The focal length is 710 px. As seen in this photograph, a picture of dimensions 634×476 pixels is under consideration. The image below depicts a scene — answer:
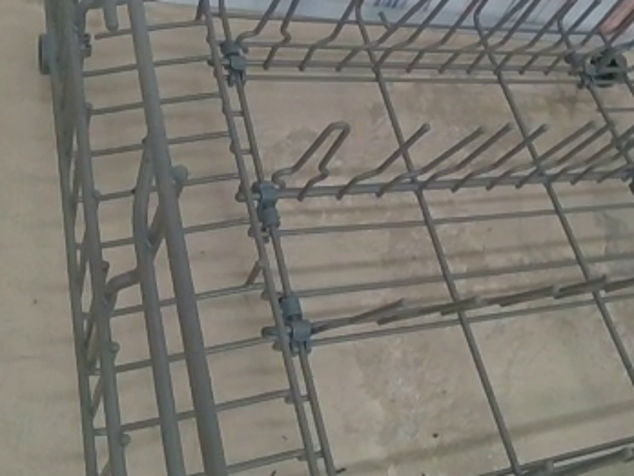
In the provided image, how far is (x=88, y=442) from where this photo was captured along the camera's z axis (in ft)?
1.21

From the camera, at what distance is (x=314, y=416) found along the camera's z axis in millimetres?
415

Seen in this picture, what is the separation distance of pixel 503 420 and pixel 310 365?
0.12 m

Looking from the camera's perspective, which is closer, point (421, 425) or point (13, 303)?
point (13, 303)

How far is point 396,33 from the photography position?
1.970ft

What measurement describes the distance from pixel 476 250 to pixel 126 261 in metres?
0.24

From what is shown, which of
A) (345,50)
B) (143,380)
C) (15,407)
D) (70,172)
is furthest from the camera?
(345,50)

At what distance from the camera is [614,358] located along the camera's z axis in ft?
1.67

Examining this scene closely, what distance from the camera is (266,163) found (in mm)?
488

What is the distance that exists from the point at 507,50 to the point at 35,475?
20.07 inches

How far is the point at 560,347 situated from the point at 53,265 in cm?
33.6

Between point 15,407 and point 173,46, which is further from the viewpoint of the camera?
point 173,46

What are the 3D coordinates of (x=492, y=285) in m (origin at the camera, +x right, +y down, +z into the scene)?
(0.122, 0.032, 0.504)

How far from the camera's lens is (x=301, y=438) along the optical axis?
16.04 inches

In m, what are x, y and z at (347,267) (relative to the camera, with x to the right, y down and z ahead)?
(0.019, 0.018, 0.469)

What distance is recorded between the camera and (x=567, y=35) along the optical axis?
2.104ft

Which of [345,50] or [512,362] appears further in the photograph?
[345,50]

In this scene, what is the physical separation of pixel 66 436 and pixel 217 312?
0.349ft

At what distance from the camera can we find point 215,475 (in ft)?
0.51

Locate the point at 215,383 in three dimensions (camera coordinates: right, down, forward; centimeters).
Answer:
(-5.7, 8.1, 40.4)

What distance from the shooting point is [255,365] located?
1.370 feet

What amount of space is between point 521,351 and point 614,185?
0.20m

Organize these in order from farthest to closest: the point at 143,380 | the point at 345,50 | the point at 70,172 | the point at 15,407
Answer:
the point at 345,50, the point at 70,172, the point at 143,380, the point at 15,407
